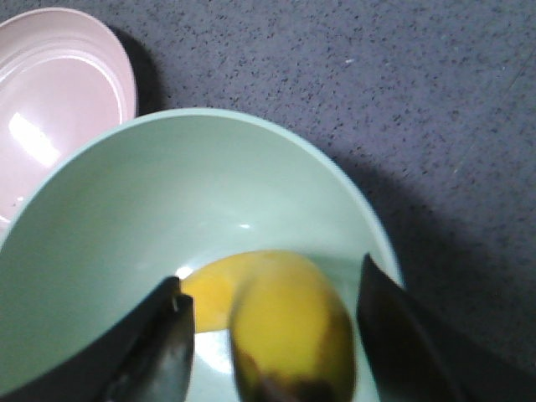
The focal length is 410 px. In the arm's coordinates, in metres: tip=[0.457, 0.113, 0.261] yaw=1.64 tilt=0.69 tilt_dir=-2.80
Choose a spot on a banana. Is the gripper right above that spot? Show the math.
Banana: at (286, 317)
Spot straight below the gripper: (276, 304)
Offset right in the image ≈ 0.003 m
Offset up in the image ≈ -0.004 m
Image right, in the arm's axes = (cos(yaw), sin(yaw)) = (cos(1.64), sin(1.64)) = (-0.069, 0.998)
Image up, in the arm's axes = (-sin(yaw), cos(yaw)) = (-0.998, -0.069)
Move = offset right × image right + offset up × image up = 0.003 × (-0.069, 0.998) + (-0.004) × (-0.998, -0.069) = (0.004, 0.003) m
Goal = tip + move = (0.457, 0.113) + (0.004, 0.003) = (0.461, 0.116) m
Distance to move = √(0.004² + 0.003²) = 0.005 m
Lined up (within 0.02 m)? 0.005 < 0.02, so yes
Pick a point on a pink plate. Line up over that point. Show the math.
Pink plate: at (68, 84)
Spot straight below the gripper: (276, 304)
Offset right in the image ≈ -0.193 m
Offset up in the image ≈ 0.180 m
Image right, in the arm's axes = (cos(yaw), sin(yaw)) = (cos(1.64), sin(1.64)) = (-0.069, 0.998)
Image up, in the arm's axes = (-sin(yaw), cos(yaw)) = (-0.998, -0.069)
Move = offset right × image right + offset up × image up = -0.193 × (-0.069, 0.998) + 0.180 × (-0.998, -0.069) = (-0.166, -0.205) m
Goal = tip + move = (0.457, 0.113) + (-0.166, -0.205) = (0.291, -0.092) m
Distance to move = √((-0.166)² + (-0.205)²) = 0.264 m
Already lined up (within 0.02 m)? 0.264 ≥ 0.02, so no
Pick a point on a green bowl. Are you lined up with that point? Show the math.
Green bowl: at (179, 190)
Spot straight below the gripper: (276, 304)
Offset right in the image ≈ -0.076 m
Offset up in the image ≈ 0.068 m
Image right, in the arm's axes = (cos(yaw), sin(yaw)) = (cos(1.64), sin(1.64)) = (-0.069, 0.998)
Image up, in the arm's axes = (-sin(yaw), cos(yaw)) = (-0.998, -0.069)
Move = offset right × image right + offset up × image up = -0.076 × (-0.069, 0.998) + 0.068 × (-0.998, -0.069) = (-0.063, -0.081) m
Goal = tip + move = (0.457, 0.113) + (-0.063, -0.081) = (0.394, 0.032) m
Distance to move = √((-0.063)² + (-0.081)²) = 0.103 m
Lined up (within 0.02 m)? 0.103 ≥ 0.02, so no
